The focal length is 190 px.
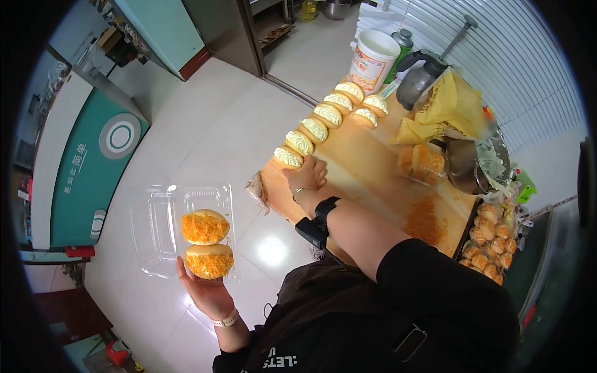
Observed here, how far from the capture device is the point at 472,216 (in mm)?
510

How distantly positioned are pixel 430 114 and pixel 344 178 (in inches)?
12.53

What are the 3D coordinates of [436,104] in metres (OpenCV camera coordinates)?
(0.334, -0.198, 0.361)

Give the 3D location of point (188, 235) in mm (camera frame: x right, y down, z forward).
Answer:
(-201, 90, 283)

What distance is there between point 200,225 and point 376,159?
1.723ft

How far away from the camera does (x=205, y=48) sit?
4.612ft

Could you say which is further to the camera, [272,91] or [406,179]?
[272,91]

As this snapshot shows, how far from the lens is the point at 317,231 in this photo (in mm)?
355

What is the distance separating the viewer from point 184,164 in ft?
4.124

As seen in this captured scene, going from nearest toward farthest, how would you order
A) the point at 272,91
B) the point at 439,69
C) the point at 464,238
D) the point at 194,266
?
1. the point at 194,266
2. the point at 439,69
3. the point at 464,238
4. the point at 272,91

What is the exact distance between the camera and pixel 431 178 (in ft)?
1.706

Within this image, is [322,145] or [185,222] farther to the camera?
[322,145]

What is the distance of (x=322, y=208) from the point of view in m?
0.368

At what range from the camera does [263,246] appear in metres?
1.246

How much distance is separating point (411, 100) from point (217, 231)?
0.680 metres

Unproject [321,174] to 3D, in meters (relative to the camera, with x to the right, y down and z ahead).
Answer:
(0.053, -0.027, 0.529)

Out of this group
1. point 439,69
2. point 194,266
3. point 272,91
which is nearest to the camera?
point 194,266

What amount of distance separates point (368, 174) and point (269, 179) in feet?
0.994

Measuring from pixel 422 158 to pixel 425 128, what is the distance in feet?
0.293

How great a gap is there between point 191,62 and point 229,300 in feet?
6.821

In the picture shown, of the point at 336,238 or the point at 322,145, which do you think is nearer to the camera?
the point at 336,238

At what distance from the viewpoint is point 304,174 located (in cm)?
49.3

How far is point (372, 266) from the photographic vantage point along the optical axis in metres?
0.249
